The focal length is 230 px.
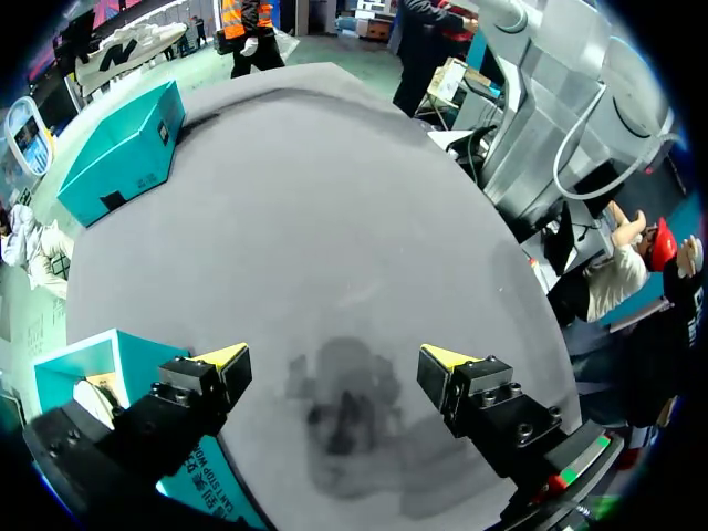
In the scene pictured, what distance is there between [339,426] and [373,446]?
0.173ft

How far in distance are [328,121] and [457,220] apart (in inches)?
14.83

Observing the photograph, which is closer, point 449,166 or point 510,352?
point 510,352

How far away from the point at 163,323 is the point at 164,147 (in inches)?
15.26

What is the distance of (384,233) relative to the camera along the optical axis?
0.36 m

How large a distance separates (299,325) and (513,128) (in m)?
0.83

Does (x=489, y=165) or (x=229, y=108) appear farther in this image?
(x=489, y=165)

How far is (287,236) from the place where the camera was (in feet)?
1.12

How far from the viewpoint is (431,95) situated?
1.71m

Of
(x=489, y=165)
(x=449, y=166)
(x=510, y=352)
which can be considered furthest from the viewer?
(x=489, y=165)

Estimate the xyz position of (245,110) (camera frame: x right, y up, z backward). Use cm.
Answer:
(-28.2, 43.2, -50.3)

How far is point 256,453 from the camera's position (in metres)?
0.21

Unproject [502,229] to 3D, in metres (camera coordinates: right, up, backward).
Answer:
(0.318, 0.072, -0.396)

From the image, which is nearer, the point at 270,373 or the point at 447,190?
the point at 270,373

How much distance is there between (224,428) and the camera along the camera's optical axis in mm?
214

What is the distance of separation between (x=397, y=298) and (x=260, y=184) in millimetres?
301

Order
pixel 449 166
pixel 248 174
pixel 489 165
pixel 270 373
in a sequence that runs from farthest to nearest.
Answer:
pixel 489 165
pixel 449 166
pixel 248 174
pixel 270 373

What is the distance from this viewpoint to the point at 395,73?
100.41 inches

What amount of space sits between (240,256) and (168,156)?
35.2 cm

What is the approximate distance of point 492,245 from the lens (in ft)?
1.23

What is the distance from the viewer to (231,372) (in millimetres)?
79

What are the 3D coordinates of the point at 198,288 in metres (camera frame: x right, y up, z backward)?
(-0.215, -0.034, -0.291)

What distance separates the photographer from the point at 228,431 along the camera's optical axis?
213 mm
